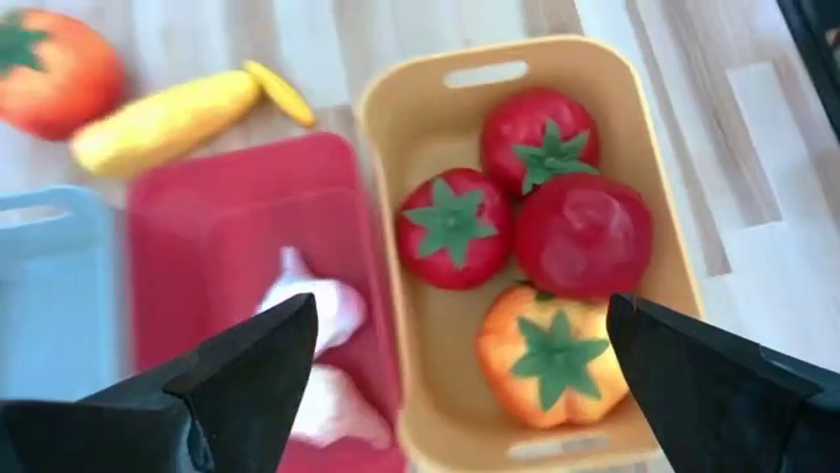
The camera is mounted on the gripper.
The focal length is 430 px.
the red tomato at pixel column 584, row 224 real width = 5.9 cm
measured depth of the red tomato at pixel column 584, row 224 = 18.4 cm
